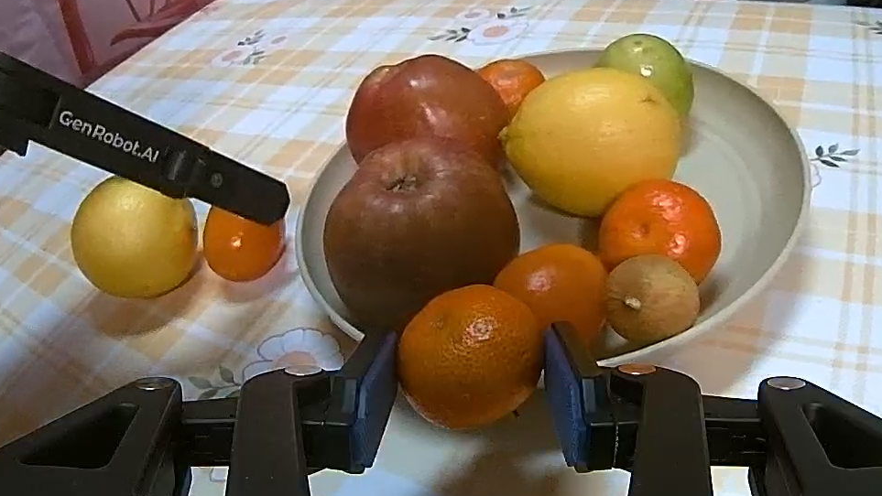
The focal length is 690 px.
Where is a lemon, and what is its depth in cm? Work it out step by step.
Pixel: (595, 132)
Edges: (519, 176), (666, 98)
Apparent span = √((666 − 519)² + (176 − 98)²) = 166 px
Real span ≈ 6.0 cm
Depth = focal length × real span / apparent span = 690 × 6.0 / 166 = 24.9 cm
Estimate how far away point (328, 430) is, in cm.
9.2
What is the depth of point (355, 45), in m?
0.47
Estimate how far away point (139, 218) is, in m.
0.26
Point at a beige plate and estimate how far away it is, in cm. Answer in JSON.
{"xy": [743, 161], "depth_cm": 26.4}
